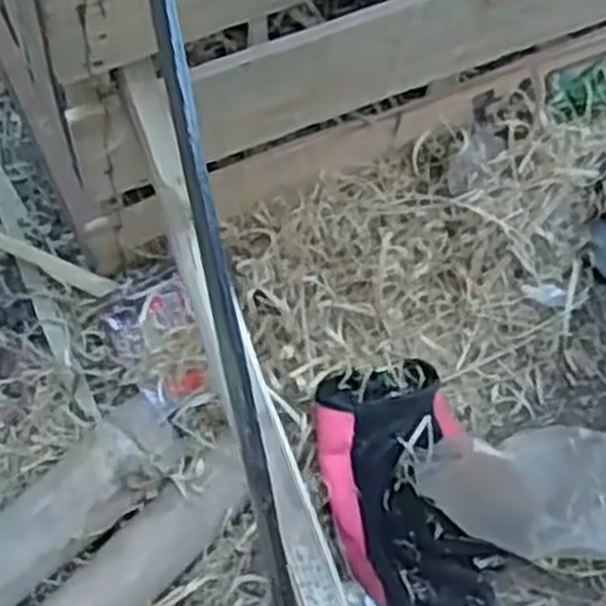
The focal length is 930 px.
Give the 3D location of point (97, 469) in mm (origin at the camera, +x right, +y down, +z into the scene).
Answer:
(-125, 101, 552)

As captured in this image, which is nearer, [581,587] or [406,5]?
[406,5]

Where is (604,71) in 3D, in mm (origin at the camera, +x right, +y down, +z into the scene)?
(212, -163, 685)

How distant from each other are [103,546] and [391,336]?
231mm

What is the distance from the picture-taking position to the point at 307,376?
585mm

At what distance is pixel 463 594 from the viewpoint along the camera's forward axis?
1.934 feet

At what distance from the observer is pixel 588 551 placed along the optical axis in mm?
602

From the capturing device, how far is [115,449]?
559 millimetres

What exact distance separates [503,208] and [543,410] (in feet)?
0.465

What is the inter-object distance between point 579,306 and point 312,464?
24.1cm

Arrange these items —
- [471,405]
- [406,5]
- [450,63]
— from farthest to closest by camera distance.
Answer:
[471,405] → [450,63] → [406,5]

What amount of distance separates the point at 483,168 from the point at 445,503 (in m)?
0.229

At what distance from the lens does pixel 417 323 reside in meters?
0.628

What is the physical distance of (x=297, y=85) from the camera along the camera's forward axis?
0.511 m

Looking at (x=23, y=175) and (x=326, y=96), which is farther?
(x=23, y=175)

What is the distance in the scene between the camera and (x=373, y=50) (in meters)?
0.524

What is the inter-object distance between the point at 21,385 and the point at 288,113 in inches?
10.08

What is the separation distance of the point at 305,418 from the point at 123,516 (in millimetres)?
129

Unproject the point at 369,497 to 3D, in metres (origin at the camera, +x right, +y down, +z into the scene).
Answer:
(0.041, 0.122, 0.580)

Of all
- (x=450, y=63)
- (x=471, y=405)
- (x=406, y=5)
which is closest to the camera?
(x=406, y=5)

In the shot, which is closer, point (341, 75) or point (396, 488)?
point (341, 75)

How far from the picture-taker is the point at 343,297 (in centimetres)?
63.0

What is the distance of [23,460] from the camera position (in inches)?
23.12
